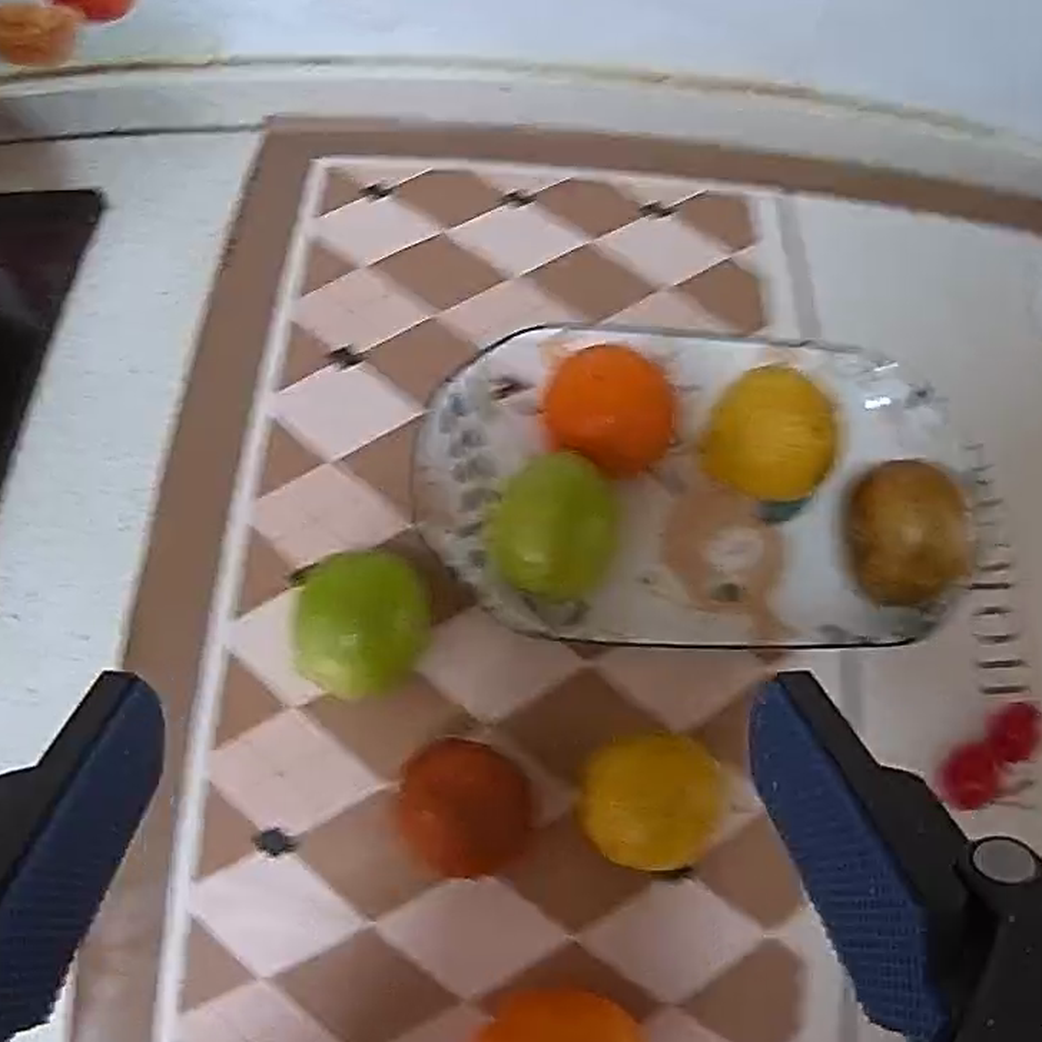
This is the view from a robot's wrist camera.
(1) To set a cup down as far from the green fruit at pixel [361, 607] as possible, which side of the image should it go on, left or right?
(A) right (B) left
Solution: (A)
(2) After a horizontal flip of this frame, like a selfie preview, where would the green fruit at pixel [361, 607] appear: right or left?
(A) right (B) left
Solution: (A)
